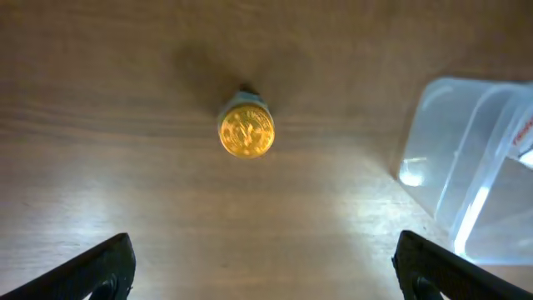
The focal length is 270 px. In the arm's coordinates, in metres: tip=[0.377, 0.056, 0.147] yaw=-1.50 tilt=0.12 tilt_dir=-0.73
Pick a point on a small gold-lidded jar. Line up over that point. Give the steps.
Small gold-lidded jar: pixel (245, 119)
Spot straight below the gripper: (253, 142)
Gap right in the picture ≈ -0.005 m
Gap up in the picture ≈ 0.016 m
Picture right, in the arm's axes = (cos(yaw), sin(yaw)) = (cos(-1.50), sin(-1.50)) = (0.071, -0.997)
Picture up, in the arm's axes = (-sin(yaw), cos(yaw)) = (0.997, 0.071)
Move = gap right × picture right + gap up × picture up = -0.005 × (0.071, -0.997) + 0.016 × (0.997, 0.071) = (0.016, 0.006) m
Goal = tip + move = (0.377, 0.056) + (0.016, 0.006) = (0.393, 0.062) m
Distance to move = √(0.016² + 0.006²) = 0.017 m
Already lined up (within 0.02 m)? 0.017 < 0.02, so yes
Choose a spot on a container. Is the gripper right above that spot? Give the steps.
Container: pixel (465, 175)
Spot straight below the gripper: (253, 142)
Gap right in the picture ≈ 0.141 m
Gap up in the picture ≈ -0.014 m
Picture right, in the arm's axes = (cos(yaw), sin(yaw)) = (cos(-1.50), sin(-1.50)) = (0.071, -0.997)
Picture up, in the arm's axes = (-sin(yaw), cos(yaw)) = (0.997, 0.071)
Move = gap right × picture right + gap up × picture up = 0.141 × (0.071, -0.997) + (-0.014) × (0.997, 0.071) = (-0.004, -0.142) m
Goal = tip + move = (0.377, 0.056) + (-0.004, -0.142) = (0.373, -0.086) m
Distance to move = √((-0.004)² + (-0.142)²) = 0.142 m
Lined up (within 0.02 m)? 0.142 ≥ 0.02, so no
